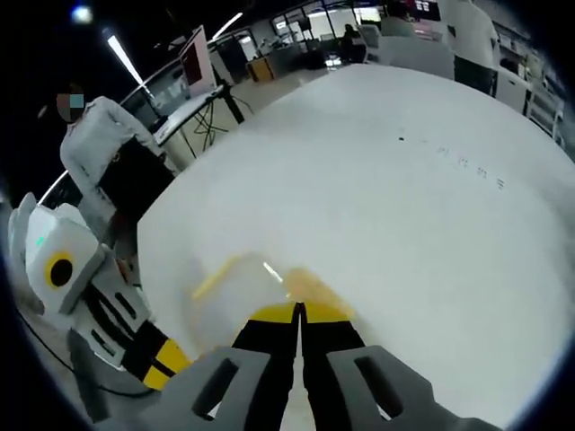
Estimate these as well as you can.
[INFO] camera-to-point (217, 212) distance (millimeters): 338
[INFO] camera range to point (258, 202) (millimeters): 315
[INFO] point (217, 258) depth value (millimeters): 276
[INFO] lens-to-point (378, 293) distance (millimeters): 178
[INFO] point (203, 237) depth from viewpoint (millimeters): 314
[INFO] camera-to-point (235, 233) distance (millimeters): 292
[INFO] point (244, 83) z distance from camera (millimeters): 4206
